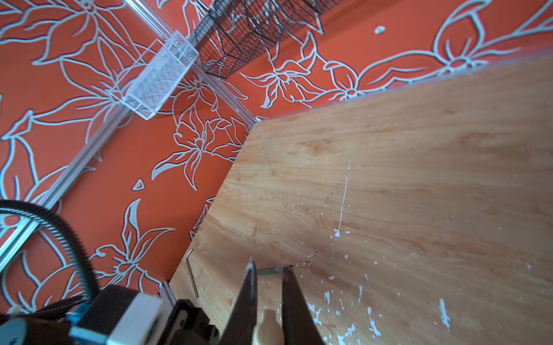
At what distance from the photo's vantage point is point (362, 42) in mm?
465

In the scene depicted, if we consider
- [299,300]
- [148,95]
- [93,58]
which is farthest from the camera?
[93,58]

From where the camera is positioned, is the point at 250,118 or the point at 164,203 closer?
the point at 164,203

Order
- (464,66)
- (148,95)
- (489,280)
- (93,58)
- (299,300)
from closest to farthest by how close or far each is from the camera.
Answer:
(299,300), (489,280), (464,66), (148,95), (93,58)

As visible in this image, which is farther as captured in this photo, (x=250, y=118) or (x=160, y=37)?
(x=250, y=118)

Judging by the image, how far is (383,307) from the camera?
287 millimetres

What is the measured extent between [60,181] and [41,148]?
98 mm

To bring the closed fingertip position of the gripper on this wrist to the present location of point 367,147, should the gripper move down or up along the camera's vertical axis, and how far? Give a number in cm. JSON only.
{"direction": "up", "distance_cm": 9.3}

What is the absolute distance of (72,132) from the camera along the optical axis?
0.574 meters

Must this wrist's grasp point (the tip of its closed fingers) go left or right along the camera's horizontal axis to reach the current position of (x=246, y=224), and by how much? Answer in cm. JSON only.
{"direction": "left", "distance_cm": 7.0}

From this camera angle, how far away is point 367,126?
48.1cm

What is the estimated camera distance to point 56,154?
0.554 meters

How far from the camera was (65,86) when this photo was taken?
0.564 m

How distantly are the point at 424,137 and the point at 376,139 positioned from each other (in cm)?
8.8

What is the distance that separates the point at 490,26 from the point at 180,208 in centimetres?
95.1

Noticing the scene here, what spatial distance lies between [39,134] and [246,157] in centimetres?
60.9

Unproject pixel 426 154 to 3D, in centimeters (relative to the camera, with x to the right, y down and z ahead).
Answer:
(29.1, -2.1, 35.8)

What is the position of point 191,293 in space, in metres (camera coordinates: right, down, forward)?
(-0.241, 0.363, 0.594)

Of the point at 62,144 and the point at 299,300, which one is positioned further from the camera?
the point at 62,144

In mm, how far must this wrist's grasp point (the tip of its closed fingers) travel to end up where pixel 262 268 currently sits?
402

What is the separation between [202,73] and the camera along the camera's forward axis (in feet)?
2.658

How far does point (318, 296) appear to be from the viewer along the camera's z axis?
0.353m

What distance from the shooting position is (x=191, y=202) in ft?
2.626

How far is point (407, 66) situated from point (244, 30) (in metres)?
0.444

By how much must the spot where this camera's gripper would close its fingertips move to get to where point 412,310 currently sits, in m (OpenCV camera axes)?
(0.197, 0.135, 0.172)

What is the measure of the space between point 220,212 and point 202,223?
10.9cm

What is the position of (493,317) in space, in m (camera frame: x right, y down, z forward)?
(0.255, 0.161, 0.222)
